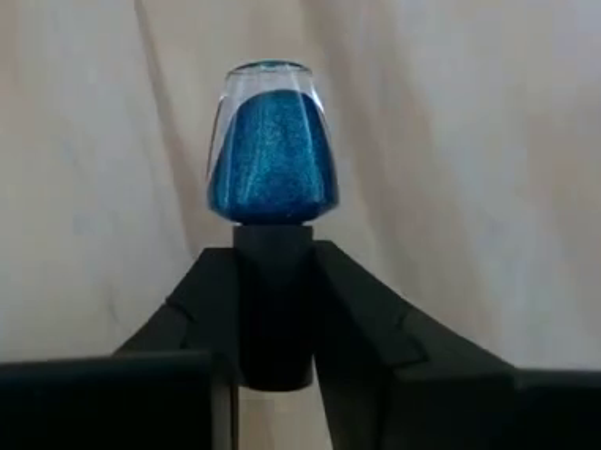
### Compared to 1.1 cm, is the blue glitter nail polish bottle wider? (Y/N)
Y

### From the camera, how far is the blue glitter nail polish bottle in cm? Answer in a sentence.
The distance between the camera and the blue glitter nail polish bottle comes out to 9.1 cm.

